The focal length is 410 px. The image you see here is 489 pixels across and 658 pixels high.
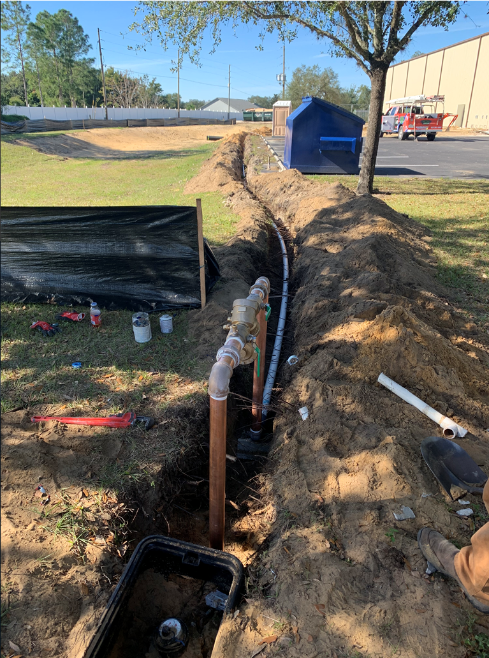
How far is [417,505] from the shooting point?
99.3 inches

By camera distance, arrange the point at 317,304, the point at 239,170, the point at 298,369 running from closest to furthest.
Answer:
1. the point at 298,369
2. the point at 317,304
3. the point at 239,170

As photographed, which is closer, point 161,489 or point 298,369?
point 161,489

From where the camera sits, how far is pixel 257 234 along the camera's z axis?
787 centimetres

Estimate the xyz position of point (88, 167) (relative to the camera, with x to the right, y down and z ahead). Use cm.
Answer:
(-779, -808, 2048)

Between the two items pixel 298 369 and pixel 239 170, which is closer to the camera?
pixel 298 369

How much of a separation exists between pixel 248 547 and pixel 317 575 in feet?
2.66

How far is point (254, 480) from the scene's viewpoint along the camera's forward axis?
3.60 metres

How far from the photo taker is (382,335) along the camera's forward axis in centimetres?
363

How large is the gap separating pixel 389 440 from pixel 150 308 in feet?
12.8

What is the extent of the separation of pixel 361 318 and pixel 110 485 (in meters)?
2.76

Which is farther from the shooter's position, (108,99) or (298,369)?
(108,99)

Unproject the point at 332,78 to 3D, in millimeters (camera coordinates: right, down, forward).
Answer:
(11863, -33697, 55125)

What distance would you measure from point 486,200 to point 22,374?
11.4 m

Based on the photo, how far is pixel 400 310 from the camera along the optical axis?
12.4 feet

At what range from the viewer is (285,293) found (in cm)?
623

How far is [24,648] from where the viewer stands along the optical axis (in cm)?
210

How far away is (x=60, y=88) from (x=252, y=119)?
2749cm

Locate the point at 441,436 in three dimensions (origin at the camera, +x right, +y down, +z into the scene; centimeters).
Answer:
(147, 81, 306)

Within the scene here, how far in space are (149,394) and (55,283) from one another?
9.46 feet

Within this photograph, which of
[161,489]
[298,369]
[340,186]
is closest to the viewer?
[161,489]

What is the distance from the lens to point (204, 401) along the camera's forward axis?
13.1 feet

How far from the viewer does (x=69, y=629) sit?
88.4 inches
